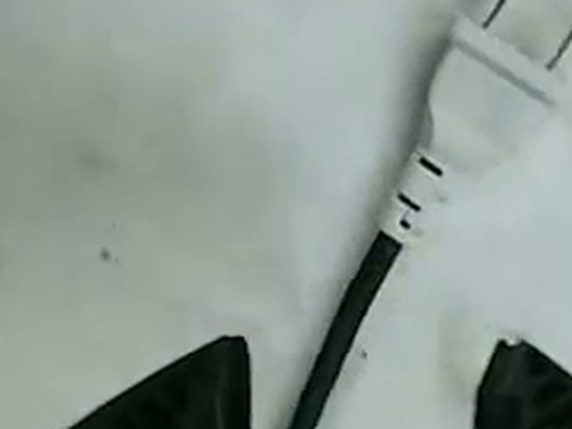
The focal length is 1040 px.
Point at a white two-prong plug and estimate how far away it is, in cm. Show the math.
Location: (492, 98)
Edges: (431, 81), (540, 127)
Span in the image = sqrt((540 - 431)^2 + (127 - 81)^2) = 118 px
Physical span: about 2.0 cm
Distance = focal length * physical span / span in the image = 1040 * 2.0 / 118 = 17.6 cm
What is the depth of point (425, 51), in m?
0.18
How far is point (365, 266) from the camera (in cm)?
18.4
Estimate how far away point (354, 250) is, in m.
0.19
